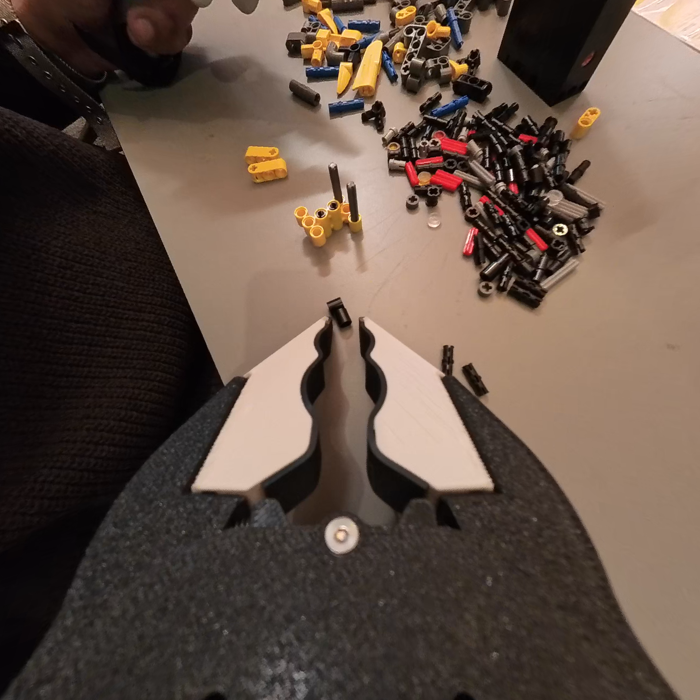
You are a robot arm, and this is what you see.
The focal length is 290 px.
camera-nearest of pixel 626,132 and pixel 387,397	pixel 387,397
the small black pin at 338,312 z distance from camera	15.4 cm
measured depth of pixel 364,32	21.8 cm
